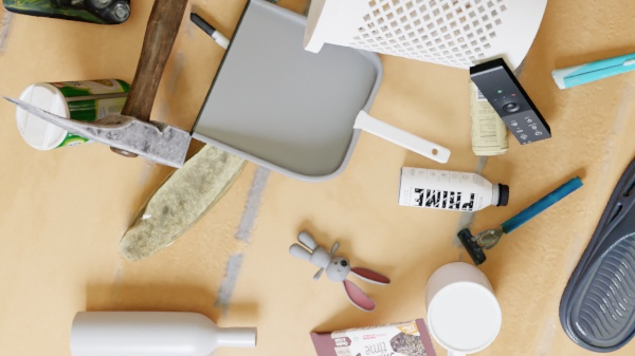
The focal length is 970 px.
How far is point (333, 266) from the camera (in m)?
1.030
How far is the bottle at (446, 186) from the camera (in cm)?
102.7
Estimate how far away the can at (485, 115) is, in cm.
102.2
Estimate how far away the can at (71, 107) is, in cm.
99.8
